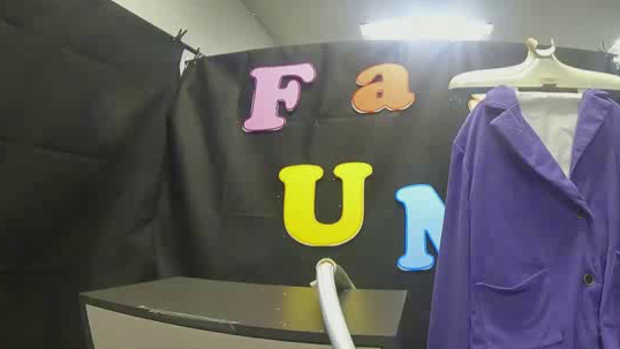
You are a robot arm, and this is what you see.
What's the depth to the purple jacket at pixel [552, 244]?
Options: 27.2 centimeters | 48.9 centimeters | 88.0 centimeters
48.9 centimeters
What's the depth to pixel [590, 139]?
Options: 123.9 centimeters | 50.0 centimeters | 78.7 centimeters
50.0 centimeters
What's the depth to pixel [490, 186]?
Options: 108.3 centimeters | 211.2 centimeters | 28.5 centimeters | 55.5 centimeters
55.5 centimeters
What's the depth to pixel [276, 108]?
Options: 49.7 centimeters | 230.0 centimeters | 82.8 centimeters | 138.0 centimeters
138.0 centimeters
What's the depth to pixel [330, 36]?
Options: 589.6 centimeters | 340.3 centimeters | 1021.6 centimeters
340.3 centimeters
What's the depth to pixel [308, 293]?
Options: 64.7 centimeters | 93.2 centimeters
64.7 centimeters
